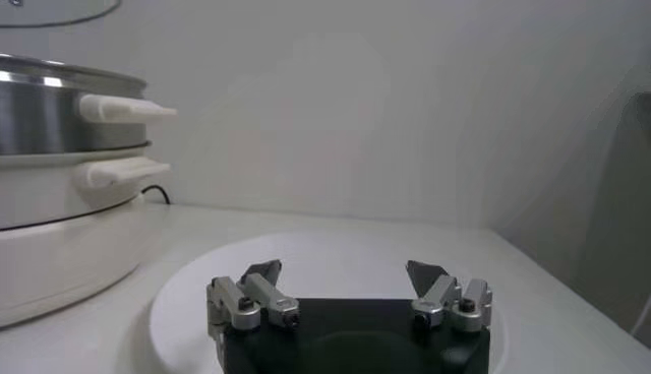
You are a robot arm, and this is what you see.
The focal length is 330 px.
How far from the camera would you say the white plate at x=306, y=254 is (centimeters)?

Roughly 43 centimeters

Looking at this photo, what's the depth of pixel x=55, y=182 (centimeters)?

Roughly 28 centimeters

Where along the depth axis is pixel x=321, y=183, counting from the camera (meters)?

Roughly 0.65 meters

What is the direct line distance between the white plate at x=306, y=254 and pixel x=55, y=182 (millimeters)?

Roughly 269 millimeters

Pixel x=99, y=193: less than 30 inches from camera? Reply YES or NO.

YES

